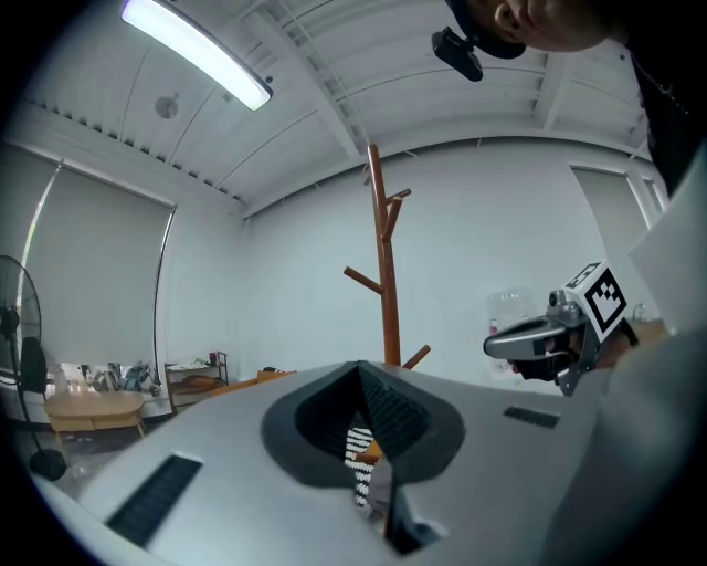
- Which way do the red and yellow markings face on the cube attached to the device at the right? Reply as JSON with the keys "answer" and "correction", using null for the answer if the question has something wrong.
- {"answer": null, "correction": "The markings on the cube are black and white, not red and yellow."}
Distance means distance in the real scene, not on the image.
- Tell me how far it is between point (508, 260) and point (495, 194).
- Around 57.5 cm.
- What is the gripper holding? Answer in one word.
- Nothing
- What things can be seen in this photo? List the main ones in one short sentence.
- There is a wooden coat rack, a small table, a standing fan, a low shelf, window blinds, a ceiling light, part of a person and a second gripper with a marker cube.
- Which one's nearer, point (508, 260) or the coat rack at pixel (386, 278)?
- That would be the coat rack at pixel (386, 278).
- Straight-line distance, the coat rack at pixel (386, 278) to point (414, 333)?
- Looks like 94.7 cm.
